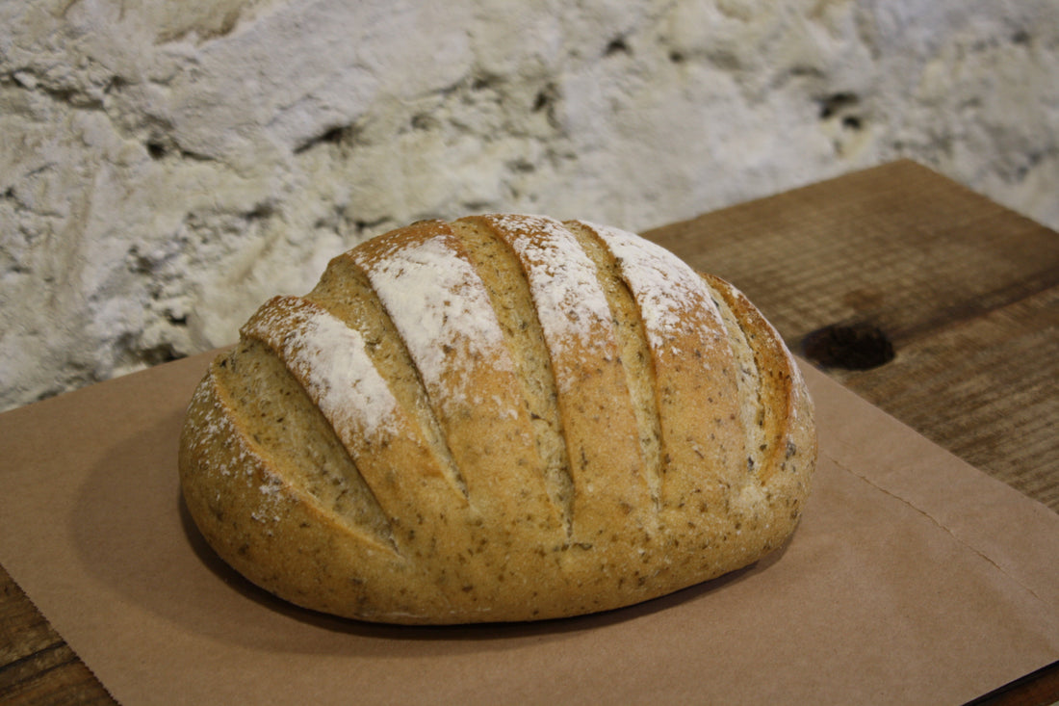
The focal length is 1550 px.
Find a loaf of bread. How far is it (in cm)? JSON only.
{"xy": [498, 428], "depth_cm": 57.6}
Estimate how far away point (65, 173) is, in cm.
71.5
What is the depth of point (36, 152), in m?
0.705
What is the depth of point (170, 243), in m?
0.757
